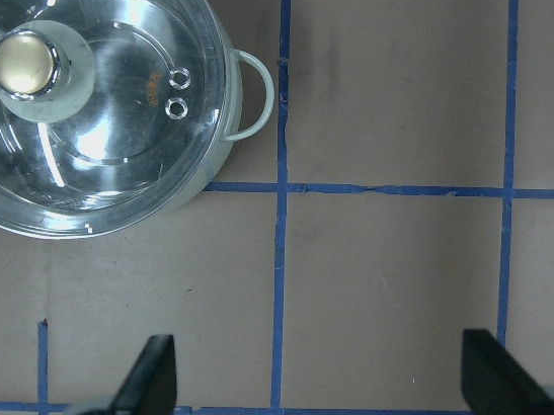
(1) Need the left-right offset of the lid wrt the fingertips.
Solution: left by 140 millimeters
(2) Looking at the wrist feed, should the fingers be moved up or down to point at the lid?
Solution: up
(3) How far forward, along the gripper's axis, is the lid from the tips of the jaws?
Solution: 169 millimeters
